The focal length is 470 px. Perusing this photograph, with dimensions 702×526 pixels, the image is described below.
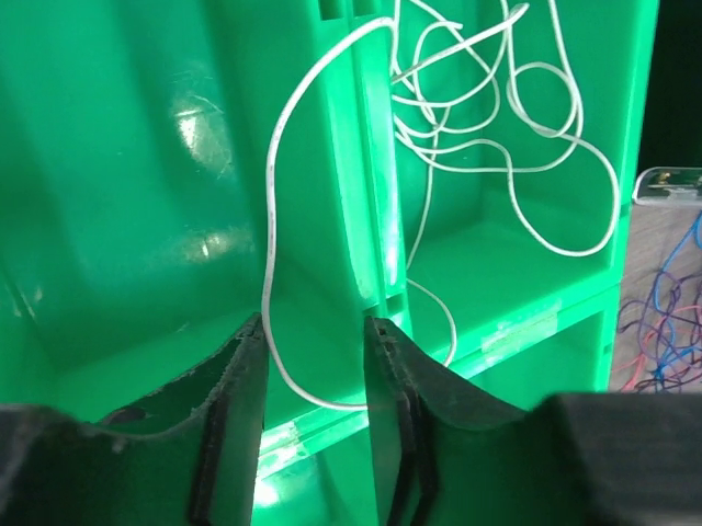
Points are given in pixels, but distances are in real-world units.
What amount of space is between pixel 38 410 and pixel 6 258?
0.543 ft

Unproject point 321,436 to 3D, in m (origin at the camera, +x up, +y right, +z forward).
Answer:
(-0.058, -0.010, 0.159)

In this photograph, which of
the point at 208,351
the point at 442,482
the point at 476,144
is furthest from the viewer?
the point at 476,144

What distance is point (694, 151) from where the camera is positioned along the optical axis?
0.204m

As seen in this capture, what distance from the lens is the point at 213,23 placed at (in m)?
0.167

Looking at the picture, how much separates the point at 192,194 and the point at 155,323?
0.189 ft

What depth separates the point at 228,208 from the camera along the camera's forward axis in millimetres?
196

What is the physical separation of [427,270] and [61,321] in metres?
0.157

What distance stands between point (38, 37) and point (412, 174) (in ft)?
0.519

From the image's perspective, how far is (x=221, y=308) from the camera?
20.9 cm

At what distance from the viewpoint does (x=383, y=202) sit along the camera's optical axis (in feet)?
0.454

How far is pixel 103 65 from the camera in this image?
0.158 metres

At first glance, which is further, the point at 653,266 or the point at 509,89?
the point at 653,266

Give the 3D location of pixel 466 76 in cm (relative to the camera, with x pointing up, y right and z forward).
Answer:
(8.7, 5.4, 22.4)

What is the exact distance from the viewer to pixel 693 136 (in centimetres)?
20.5

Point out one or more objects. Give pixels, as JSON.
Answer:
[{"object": "white cable", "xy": [510, 170]}]

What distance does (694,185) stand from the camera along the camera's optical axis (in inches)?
8.11
